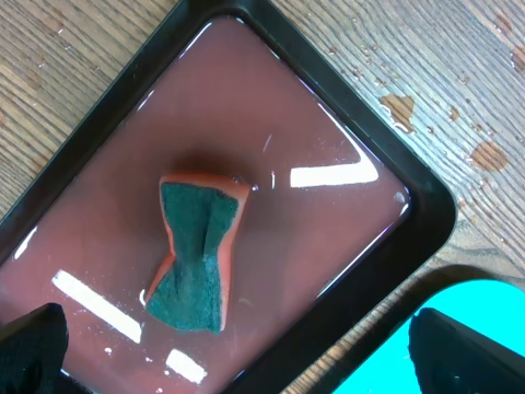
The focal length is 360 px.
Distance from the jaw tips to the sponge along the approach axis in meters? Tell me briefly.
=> 0.100 m.
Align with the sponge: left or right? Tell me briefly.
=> Left for the sponge.
